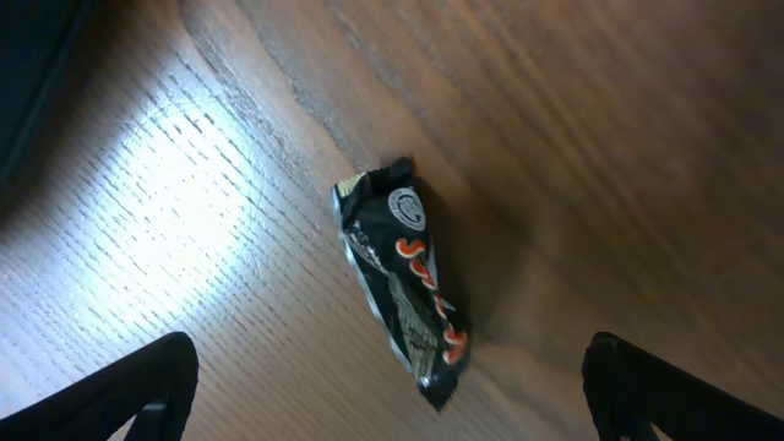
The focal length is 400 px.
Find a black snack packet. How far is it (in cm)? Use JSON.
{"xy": [380, 212], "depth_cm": 12.5}
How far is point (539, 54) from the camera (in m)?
0.129
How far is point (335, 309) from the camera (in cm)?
16.1
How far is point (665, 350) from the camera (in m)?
0.154
